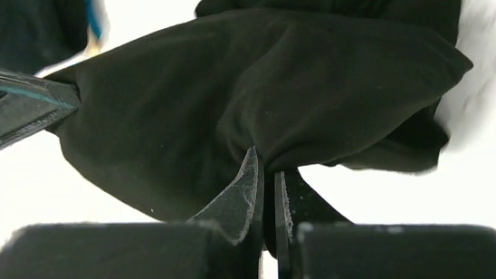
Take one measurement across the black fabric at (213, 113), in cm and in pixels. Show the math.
Real size ≈ 22.5 cm
Edges: (62, 144), (469, 61)
Size in the image = √((469 − 62)² + (144 − 61)²) = 415 px
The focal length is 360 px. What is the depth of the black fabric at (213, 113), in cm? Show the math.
Distance = focal length × real size / size in the image = 360 × 22.5 / 415 = 19.5 cm
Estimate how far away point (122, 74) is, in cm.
19.2
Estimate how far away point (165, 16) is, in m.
0.42
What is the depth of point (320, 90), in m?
0.15
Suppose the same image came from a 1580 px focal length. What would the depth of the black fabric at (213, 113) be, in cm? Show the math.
Distance = focal length × real size / size in the image = 1580 × 22.5 / 415 = 85.7 cm
